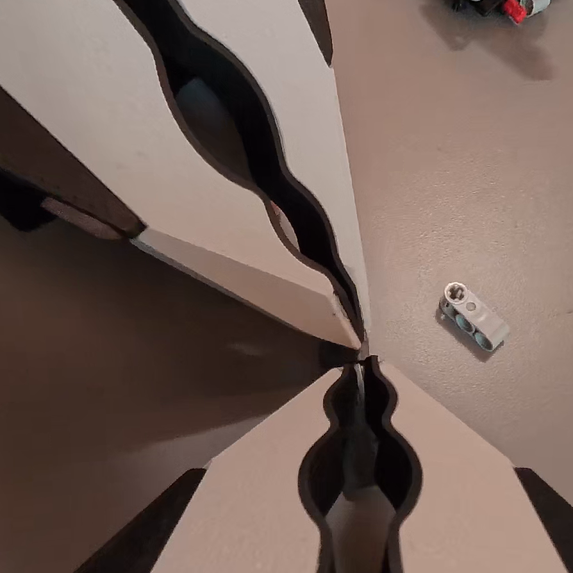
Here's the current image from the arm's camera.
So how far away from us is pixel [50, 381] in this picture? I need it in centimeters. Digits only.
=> 16
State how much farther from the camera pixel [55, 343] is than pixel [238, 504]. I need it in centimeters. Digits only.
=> 9
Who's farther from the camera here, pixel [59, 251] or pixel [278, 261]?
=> pixel [59, 251]
